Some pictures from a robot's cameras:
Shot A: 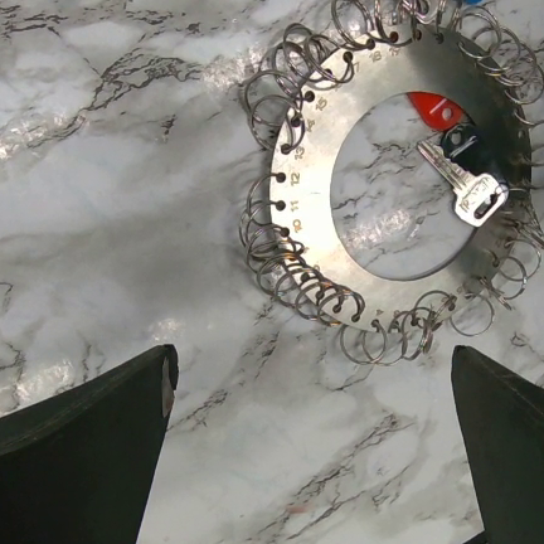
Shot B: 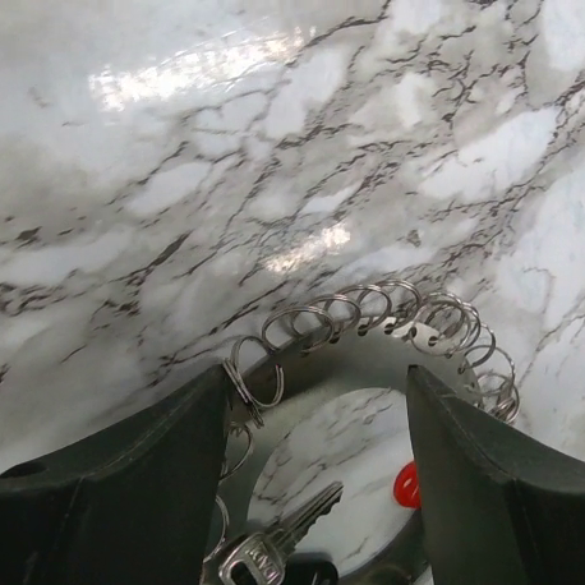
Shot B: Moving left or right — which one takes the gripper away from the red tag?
left
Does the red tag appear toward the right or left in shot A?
right
